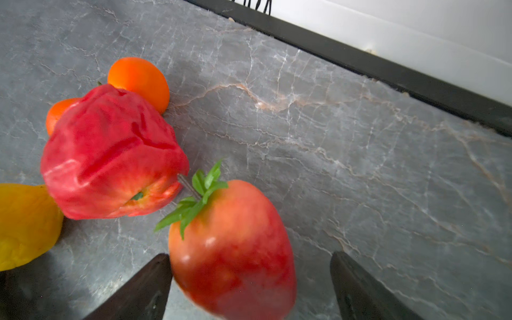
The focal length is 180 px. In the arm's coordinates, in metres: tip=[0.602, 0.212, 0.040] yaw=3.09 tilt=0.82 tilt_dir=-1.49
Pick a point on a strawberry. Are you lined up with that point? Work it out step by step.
Strawberry: at (230, 222)
Where the gripper would land if lowered straight down: (251, 261)
Error right in the image ≈ -0.008 m
Error up in the image ≈ 0.019 m
Image right, in the arm's axes = (cos(yaw), sin(yaw)) = (cos(3.09), sin(3.09)) = (-0.999, 0.052)
Image up, in the arm's axes = (-sin(yaw), cos(yaw)) = (-0.052, -0.999)
Move = error right · image right + error up · image up = -0.008 · (-0.999, 0.052) + 0.019 · (-0.052, -0.999) = (0.007, -0.019) m
Target = tip + move = (0.602, 0.212) + (0.007, -0.019) = (0.609, 0.193) m
Distance to move = √(0.007² + (-0.019)²) = 0.02025 m
Lined up (within 0.02 m)? 0.02025 ≥ 0.02, so no
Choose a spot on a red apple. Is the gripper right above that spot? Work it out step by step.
Red apple: at (111, 155)
Where the gripper would land if lowered straight down: (251, 261)
Error right in the image ≈ -0.064 m
Error up in the image ≈ 0.046 m
Image right, in the arm's axes = (cos(yaw), sin(yaw)) = (cos(3.09), sin(3.09)) = (-0.999, 0.052)
Image up, in the arm's axes = (-sin(yaw), cos(yaw)) = (-0.052, -0.999)
Move = error right · image right + error up · image up = -0.064 · (-0.999, 0.052) + 0.046 · (-0.052, -0.999) = (0.062, -0.049) m
Target = tip + move = (0.602, 0.212) + (0.062, -0.049) = (0.664, 0.163) m
Distance to move = √(0.062² + (-0.049)²) = 0.079 m
Lined up (within 0.02 m)? 0.079 ≥ 0.02, so no
